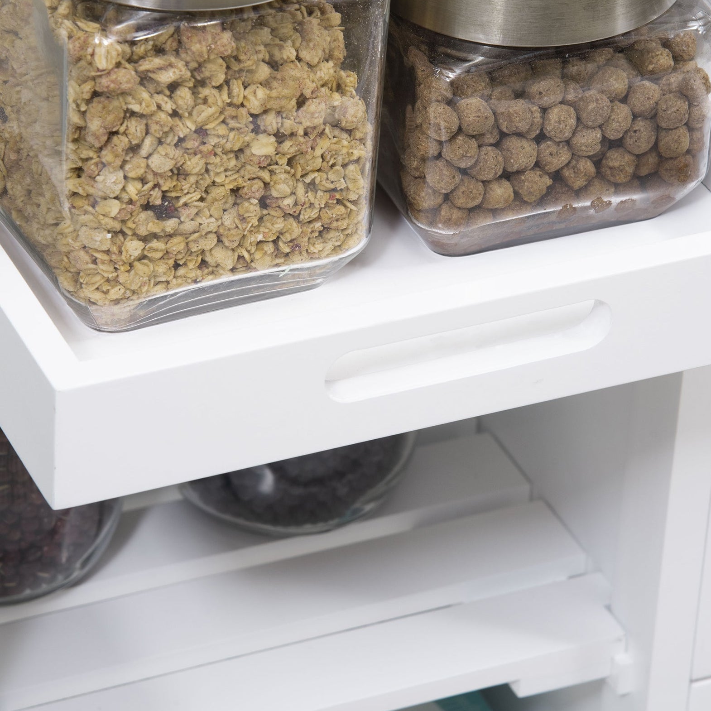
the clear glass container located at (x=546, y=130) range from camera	611 millimetres
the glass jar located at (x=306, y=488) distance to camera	844 millimetres
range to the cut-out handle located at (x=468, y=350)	625 millimetres
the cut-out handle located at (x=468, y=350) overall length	99 millimetres
